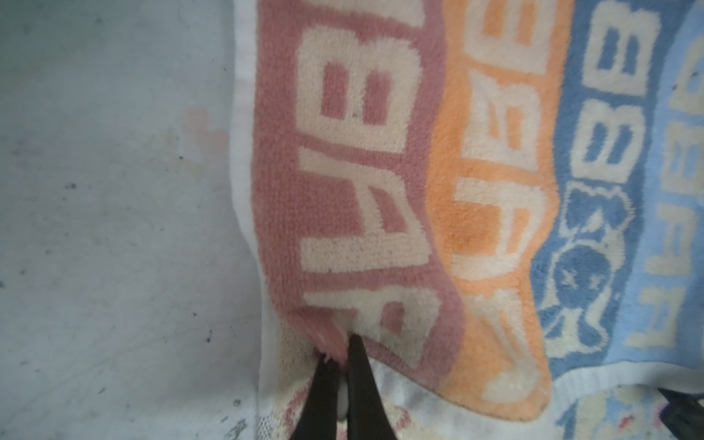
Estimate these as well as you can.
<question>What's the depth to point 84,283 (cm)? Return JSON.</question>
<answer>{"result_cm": 7.9}</answer>
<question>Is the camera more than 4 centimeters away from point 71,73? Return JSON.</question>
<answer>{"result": true}</answer>
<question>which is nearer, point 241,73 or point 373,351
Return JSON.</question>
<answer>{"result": "point 241,73"}</answer>
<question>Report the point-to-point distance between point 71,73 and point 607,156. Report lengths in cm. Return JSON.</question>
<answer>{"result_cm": 20.1}</answer>
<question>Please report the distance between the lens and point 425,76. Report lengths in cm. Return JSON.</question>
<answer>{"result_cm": 8.5}</answer>
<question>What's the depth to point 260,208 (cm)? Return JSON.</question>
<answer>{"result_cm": 8.7}</answer>
